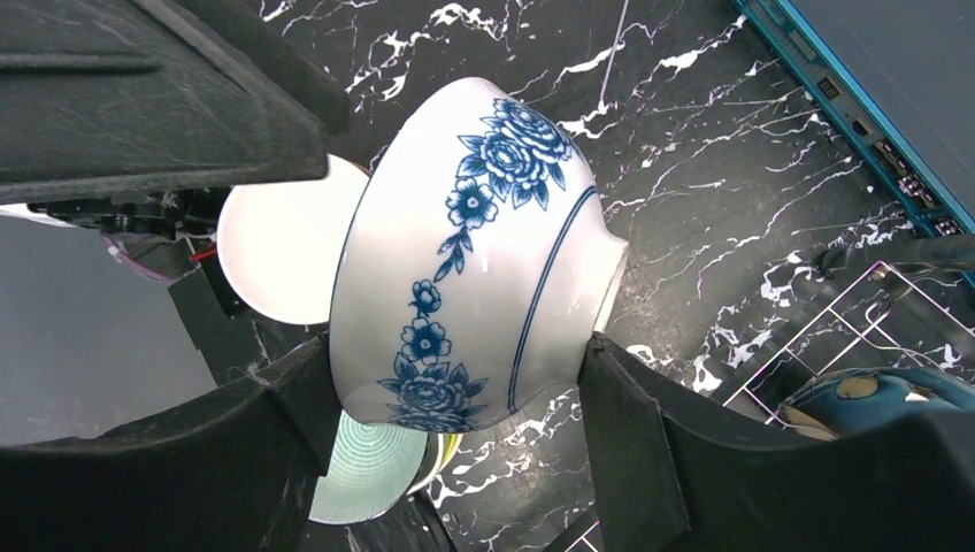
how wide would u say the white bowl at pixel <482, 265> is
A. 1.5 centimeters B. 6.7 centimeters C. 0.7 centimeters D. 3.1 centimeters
B. 6.7 centimeters
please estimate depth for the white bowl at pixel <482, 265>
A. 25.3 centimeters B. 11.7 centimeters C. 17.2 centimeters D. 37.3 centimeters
B. 11.7 centimeters
